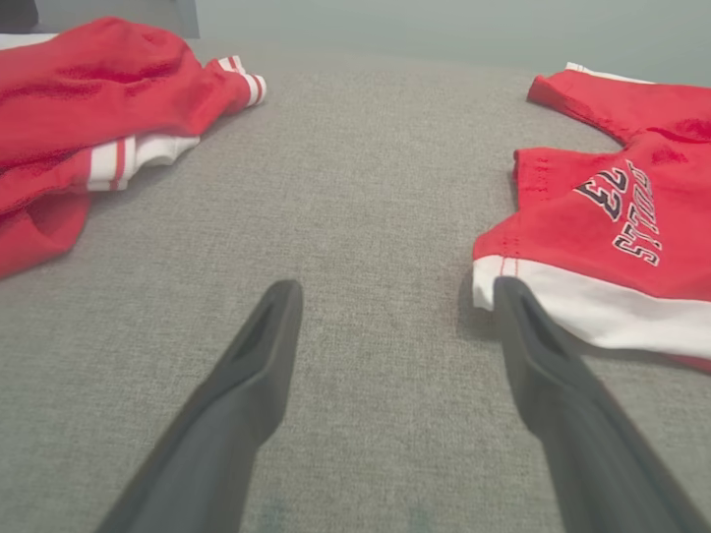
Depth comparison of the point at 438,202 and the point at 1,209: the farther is the point at 438,202.
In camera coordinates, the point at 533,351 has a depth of 8.0 centimeters.
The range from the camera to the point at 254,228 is 23.2 centimeters.
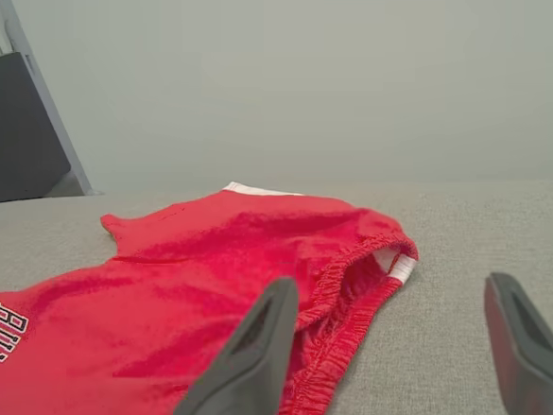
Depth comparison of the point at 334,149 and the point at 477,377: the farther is the point at 334,149.
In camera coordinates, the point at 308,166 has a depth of 81.3 centimeters.
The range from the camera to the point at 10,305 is 35.2 centimeters.
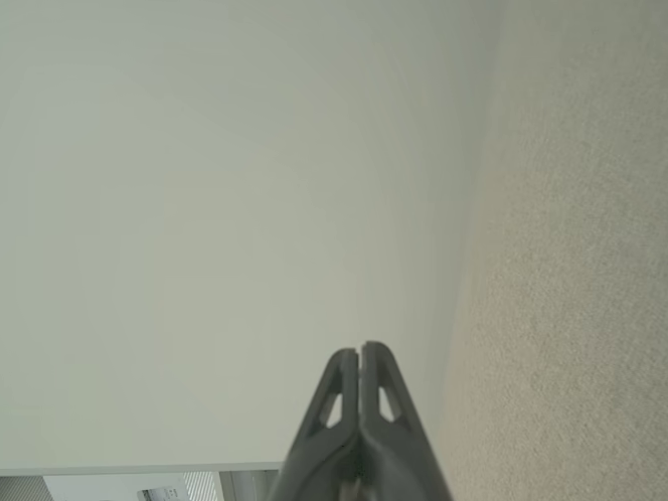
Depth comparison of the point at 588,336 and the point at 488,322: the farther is the point at 488,322.
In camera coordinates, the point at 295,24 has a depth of 48.4 centimeters.
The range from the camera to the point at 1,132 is 51.7 centimeters.
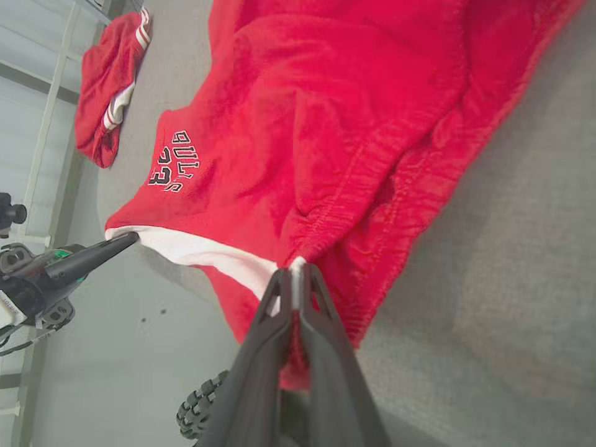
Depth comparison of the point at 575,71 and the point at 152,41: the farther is the point at 152,41.
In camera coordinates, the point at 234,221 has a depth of 19.9 centimeters.
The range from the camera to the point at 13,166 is 165.0 centimeters.
